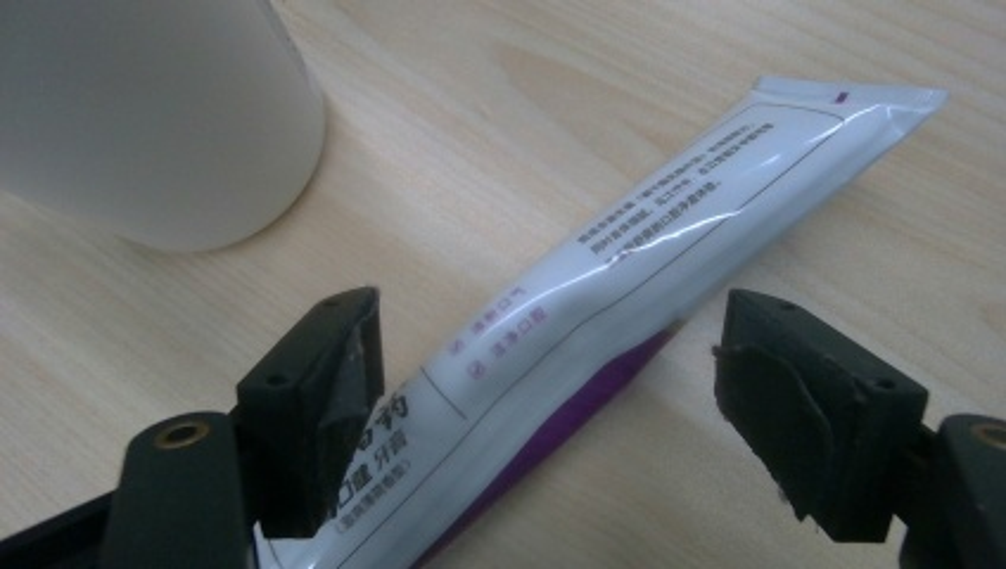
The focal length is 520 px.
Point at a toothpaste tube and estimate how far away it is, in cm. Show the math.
Pixel: (563, 337)
Edges: (543, 260), (639, 368)
Span in pixels = √((639 - 543)² + (368 - 260)²) = 144 px
Physical span ≈ 3.3 cm
Depth = focal length × physical span / span in pixels = 520 × 3.3 / 144 = 11.9 cm
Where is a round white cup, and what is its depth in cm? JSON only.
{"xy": [162, 107], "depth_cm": 9.3}
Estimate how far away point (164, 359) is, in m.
0.142
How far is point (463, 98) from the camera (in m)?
0.152
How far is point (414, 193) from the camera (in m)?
0.147
